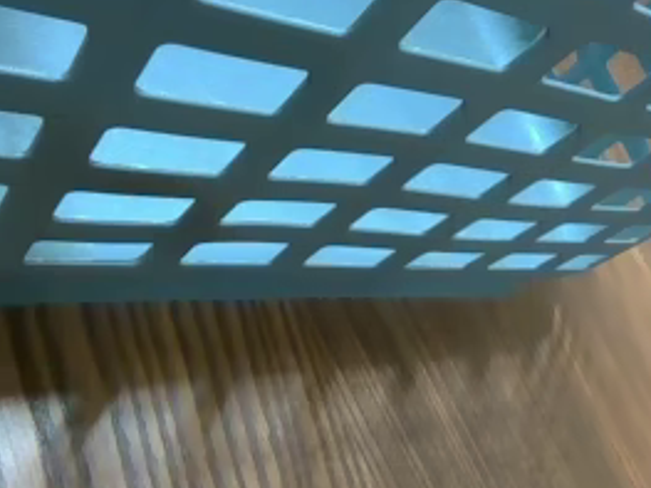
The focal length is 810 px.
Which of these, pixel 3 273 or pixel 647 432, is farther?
pixel 647 432

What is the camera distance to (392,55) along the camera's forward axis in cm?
13.8

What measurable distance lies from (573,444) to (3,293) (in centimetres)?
21.8

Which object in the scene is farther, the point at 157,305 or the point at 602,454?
the point at 602,454

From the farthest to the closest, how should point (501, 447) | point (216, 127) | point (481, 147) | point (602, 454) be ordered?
point (602, 454), point (501, 447), point (481, 147), point (216, 127)

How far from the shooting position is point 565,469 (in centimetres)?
30.3

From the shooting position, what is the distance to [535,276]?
0.296 metres

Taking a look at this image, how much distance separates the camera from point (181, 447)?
0.230 meters

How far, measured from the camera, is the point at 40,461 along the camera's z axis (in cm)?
20.9

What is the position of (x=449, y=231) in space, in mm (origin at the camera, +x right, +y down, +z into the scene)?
(35, -3, 224)

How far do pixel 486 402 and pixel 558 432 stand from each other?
37mm

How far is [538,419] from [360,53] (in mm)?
217

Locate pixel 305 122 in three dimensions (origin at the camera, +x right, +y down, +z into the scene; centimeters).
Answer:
(-0.3, -2.2, 15.2)

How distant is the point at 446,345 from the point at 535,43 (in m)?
0.176

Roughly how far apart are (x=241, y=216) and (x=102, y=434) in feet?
0.257

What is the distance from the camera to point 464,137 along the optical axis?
0.172m

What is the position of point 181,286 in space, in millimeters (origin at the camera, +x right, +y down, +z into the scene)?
(-40, 12, 232)

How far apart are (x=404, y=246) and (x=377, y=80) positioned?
91 millimetres

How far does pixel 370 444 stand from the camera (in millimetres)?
263

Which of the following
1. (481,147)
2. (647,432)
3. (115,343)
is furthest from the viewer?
(647,432)

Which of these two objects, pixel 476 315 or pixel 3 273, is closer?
pixel 3 273

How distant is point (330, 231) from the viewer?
0.676 ft

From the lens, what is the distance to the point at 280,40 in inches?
5.03
